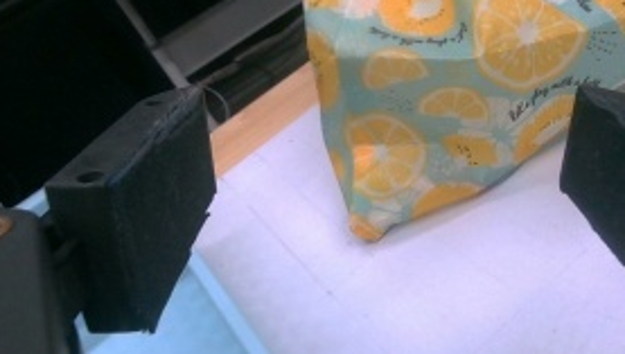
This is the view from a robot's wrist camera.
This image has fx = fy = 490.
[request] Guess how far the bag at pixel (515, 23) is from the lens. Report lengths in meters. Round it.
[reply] 0.20 meters.
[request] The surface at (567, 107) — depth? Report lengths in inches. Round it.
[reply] 9 inches.
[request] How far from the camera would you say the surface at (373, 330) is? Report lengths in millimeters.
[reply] 233 millimeters.
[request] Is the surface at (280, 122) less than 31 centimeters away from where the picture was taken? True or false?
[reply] False.
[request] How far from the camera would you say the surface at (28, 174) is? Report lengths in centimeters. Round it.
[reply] 177 centimeters.
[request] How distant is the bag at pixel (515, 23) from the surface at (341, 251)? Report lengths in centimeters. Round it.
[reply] 15 centimeters.
